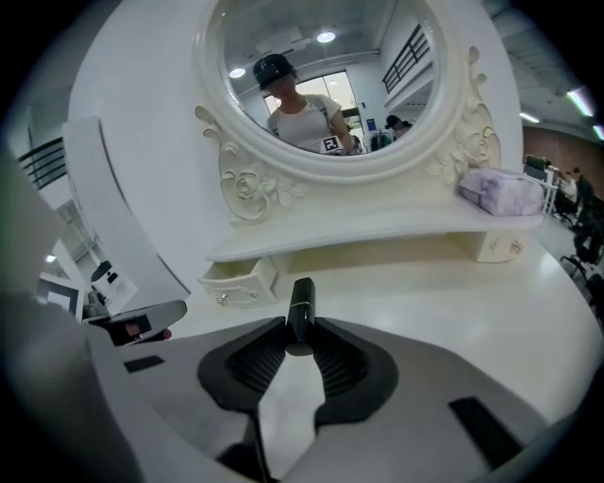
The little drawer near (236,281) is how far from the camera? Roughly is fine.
About 21 cm.
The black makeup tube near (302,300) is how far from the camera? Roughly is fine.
About 12 cm.
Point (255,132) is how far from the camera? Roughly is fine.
About 22 cm.
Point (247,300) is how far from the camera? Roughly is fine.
About 23 cm.
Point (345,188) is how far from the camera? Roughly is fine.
About 26 cm.
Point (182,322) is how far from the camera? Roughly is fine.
About 26 cm.
